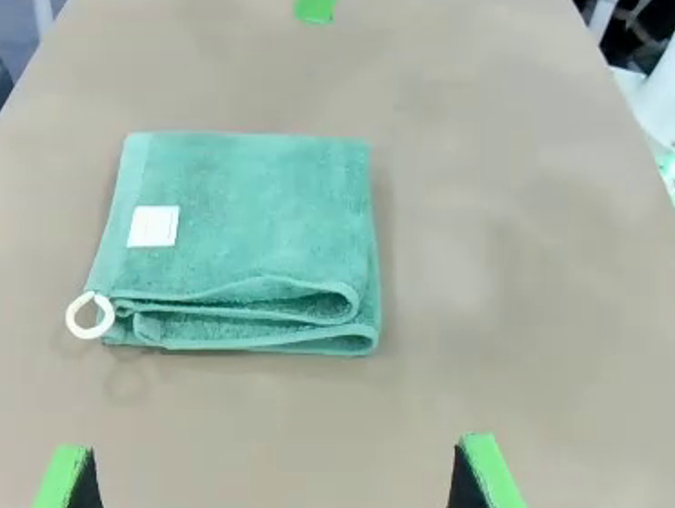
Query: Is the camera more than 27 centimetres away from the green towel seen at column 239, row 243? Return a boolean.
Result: true
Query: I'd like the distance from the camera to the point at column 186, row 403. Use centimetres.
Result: It's 36.5 centimetres away.
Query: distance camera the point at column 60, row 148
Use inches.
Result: It's about 19.2 inches away.
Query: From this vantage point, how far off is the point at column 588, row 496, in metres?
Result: It's about 0.362 metres away.
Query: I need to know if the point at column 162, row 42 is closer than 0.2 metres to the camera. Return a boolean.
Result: false
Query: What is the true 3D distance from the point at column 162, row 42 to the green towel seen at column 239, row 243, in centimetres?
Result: About 27.6 centimetres.
